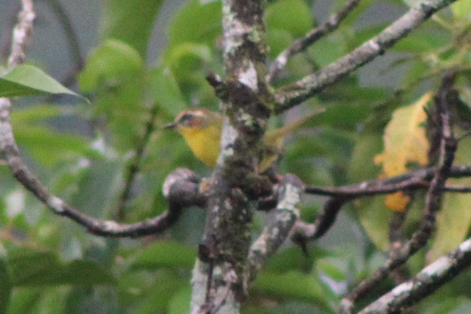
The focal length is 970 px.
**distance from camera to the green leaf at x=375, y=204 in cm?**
About 70.1 centimetres from the camera.

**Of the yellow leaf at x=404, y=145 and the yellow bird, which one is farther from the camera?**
Farther: the yellow bird

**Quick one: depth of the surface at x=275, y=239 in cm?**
Roughly 53.0 centimetres from the viewpoint.

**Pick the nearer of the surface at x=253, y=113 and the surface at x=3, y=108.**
The surface at x=253, y=113.

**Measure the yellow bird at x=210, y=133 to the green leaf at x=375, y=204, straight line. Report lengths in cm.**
About 21.5 centimetres, straight-line.

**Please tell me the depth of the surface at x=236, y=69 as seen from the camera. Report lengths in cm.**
It's 51.7 centimetres away.

